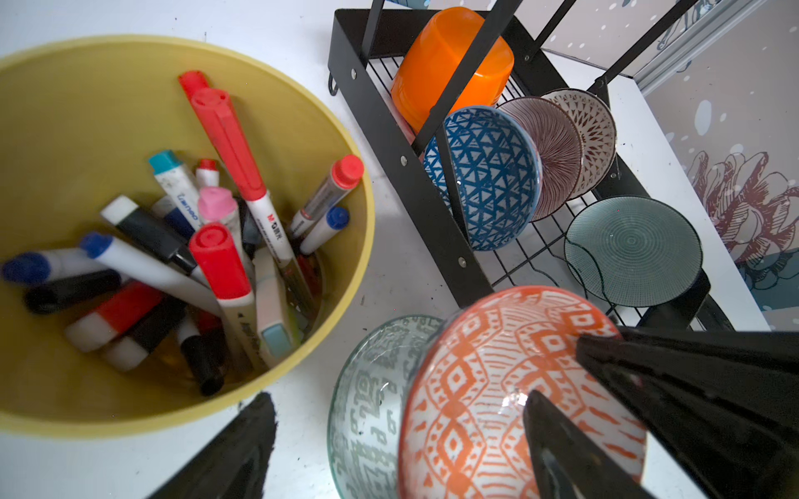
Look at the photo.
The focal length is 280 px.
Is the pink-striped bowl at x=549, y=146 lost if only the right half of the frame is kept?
No.
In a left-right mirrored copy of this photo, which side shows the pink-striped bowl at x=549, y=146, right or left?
Left.
